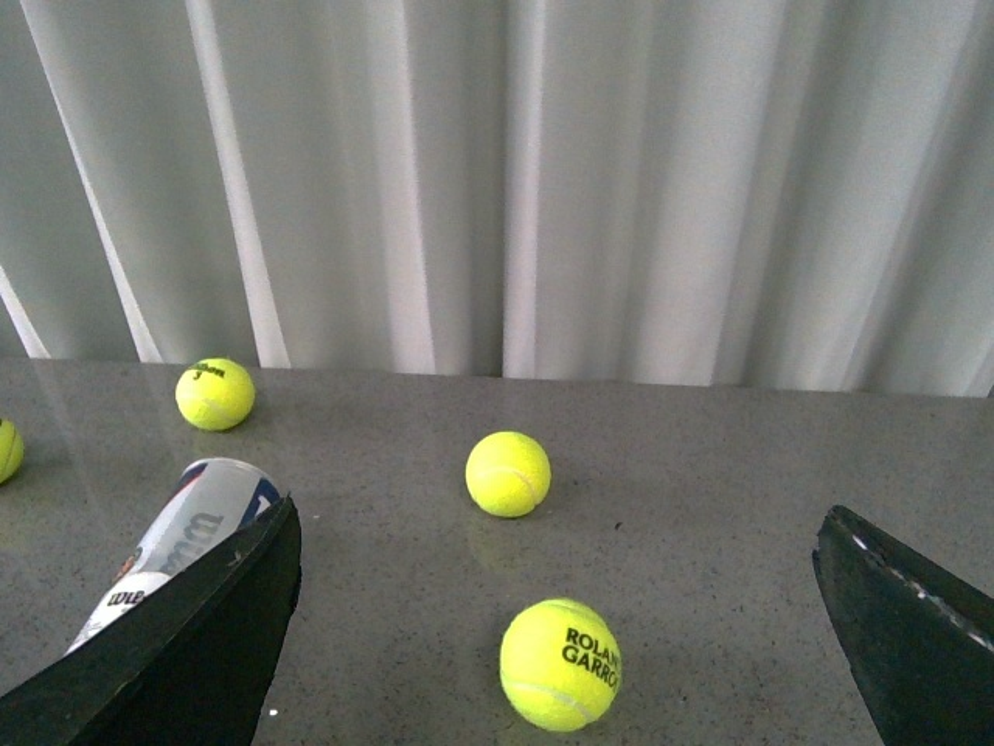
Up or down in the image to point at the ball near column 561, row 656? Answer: down
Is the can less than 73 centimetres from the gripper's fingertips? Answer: yes
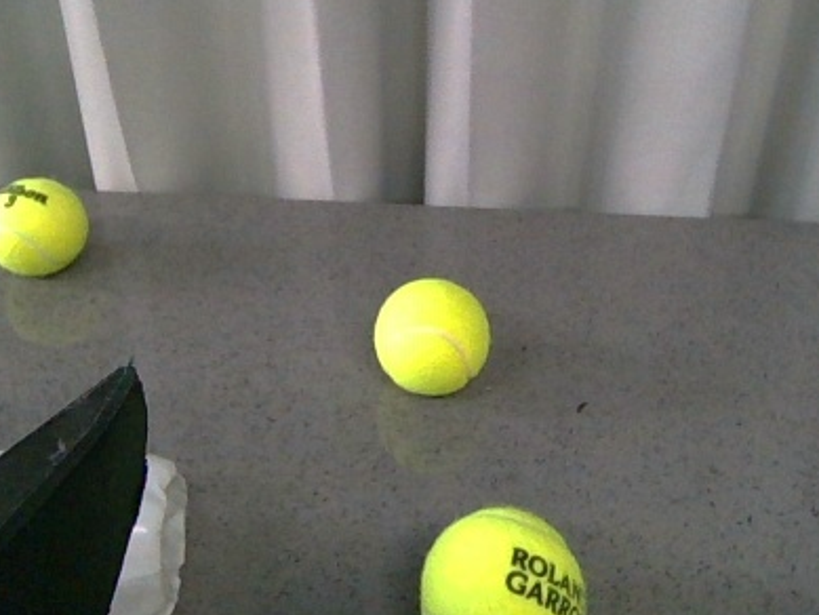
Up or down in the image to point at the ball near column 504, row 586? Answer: down
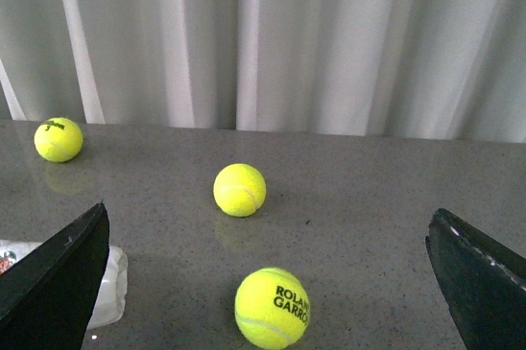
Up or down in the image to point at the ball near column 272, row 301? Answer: down
